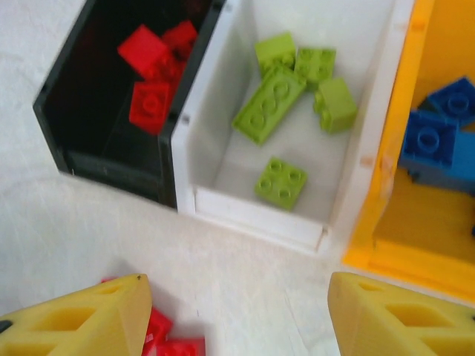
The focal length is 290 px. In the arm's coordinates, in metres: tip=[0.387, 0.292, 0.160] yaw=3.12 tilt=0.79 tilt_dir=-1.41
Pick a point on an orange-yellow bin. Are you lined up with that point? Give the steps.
Orange-yellow bin: at (386, 245)
Spot straight below the gripper: (271, 280)
Offset right in the image ≈ 0.073 m
Offset up in the image ≈ 0.020 m
Image right, in the arm's axes = (cos(yaw), sin(yaw)) = (cos(3.12), sin(3.12)) = (-1.000, 0.022)
Image up, in the arm's axes = (-sin(yaw), cos(yaw)) = (-0.022, -1.000)
Move = offset right × image right + offset up × image up = 0.073 × (-1.000, 0.022) + 0.020 × (-0.022, -1.000) = (-0.073, -0.018) m
Target = tip + move = (0.387, 0.292) + (-0.073, -0.018) = (0.314, 0.274) m
Length of the move = √((-0.073)² + (-0.018)²) = 0.075 m
Lined up (within 0.02 m)? 0.075 ≥ 0.02, so no
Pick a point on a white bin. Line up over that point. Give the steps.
White bin: at (297, 223)
Spot straight below the gripper: (271, 280)
Offset right in the image ≈ 0.021 m
Offset up in the image ≈ 0.036 m
Image right, in the arm's axes = (cos(yaw), sin(yaw)) = (cos(3.12), sin(3.12)) = (-1.000, 0.022)
Image up, in the arm's axes = (-sin(yaw), cos(yaw)) = (-0.022, -1.000)
Move = offset right × image right + offset up × image up = 0.021 × (-1.000, 0.022) + 0.036 × (-0.022, -1.000) = (-0.022, -0.036) m
Target = tip + move = (0.387, 0.292) + (-0.022, -0.036) = (0.365, 0.256) m
Length of the move = √((-0.022)² + (-0.036)²) = 0.042 m
Lined up before moving (within 0.02 m)? 0.042 ≥ 0.02, so no
